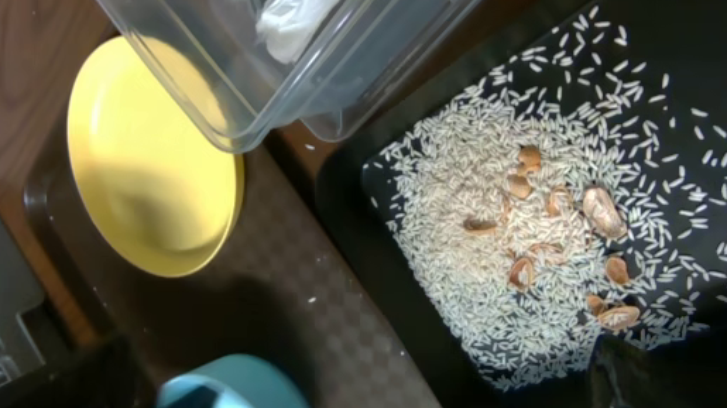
Advance the TCP 0.2 m along its approach direction: would it remain short of the yellow plate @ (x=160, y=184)?
Yes.
In which direction and by how much should the end effector translate sideways to align with the yellow plate, in metres? Roughly is fine. Number only. Positive means left.
+0.16
In order to align with the black tray @ (x=691, y=2), should the arm translate left or right?
right
What forward distance along the tool axis separates the fingertips from the black tray @ (x=691, y=2), in metres? Roughly is fine. Number only.
0.14
